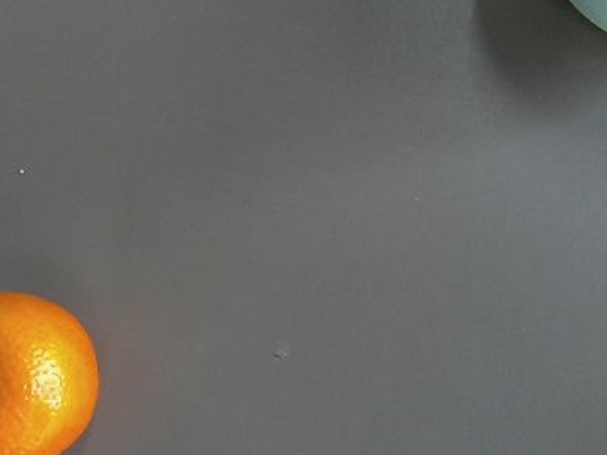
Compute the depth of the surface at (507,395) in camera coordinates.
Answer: 12.1in
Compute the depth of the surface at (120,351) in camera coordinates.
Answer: 12.4in
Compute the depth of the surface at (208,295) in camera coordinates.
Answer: 12.5in
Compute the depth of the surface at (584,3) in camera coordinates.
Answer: 11.8in
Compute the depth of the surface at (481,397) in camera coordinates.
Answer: 12.1in
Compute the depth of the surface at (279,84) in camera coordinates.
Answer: 13.1in
